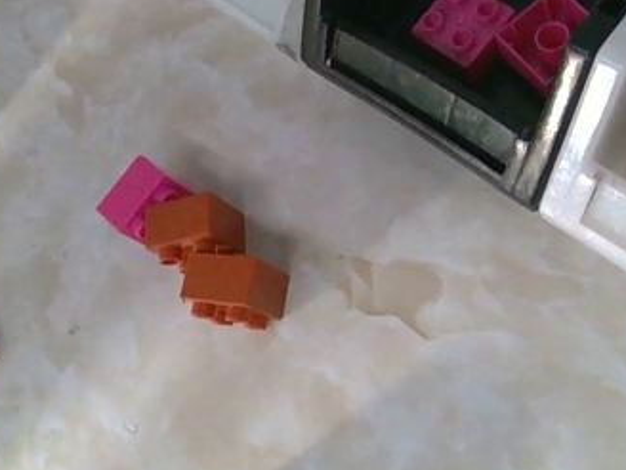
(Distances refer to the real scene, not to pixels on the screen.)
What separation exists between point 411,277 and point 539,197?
67mm

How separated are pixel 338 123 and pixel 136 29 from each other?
5.50 inches

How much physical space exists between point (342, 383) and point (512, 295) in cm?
7.5

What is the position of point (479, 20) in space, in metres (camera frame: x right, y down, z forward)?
(0.067, -0.087, 0.294)

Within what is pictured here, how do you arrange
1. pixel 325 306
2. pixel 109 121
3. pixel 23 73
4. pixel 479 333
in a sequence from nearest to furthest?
1. pixel 479 333
2. pixel 325 306
3. pixel 109 121
4. pixel 23 73

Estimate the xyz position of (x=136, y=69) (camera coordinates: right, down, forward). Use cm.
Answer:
(-9.3, -8.7, 39.3)

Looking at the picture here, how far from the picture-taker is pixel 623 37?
214 millimetres

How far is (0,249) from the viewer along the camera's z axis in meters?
0.39

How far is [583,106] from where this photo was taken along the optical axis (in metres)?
0.23

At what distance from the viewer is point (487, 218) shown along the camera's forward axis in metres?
0.30

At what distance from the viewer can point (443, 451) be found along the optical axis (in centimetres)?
28.0

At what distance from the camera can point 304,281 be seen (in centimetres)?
32.1

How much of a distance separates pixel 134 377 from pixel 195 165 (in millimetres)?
100

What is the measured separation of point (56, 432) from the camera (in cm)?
34.6

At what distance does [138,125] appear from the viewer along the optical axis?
38.1 cm

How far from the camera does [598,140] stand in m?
0.23

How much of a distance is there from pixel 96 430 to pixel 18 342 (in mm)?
65

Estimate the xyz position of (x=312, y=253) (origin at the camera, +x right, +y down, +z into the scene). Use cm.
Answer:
(0.0, 0.7, 32.3)

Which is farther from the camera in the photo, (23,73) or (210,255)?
(23,73)

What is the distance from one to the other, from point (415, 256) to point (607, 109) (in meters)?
0.11

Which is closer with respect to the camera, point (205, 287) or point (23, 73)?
point (205, 287)

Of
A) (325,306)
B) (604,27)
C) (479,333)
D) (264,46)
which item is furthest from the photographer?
(264,46)

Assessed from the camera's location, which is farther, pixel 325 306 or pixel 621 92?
pixel 325 306
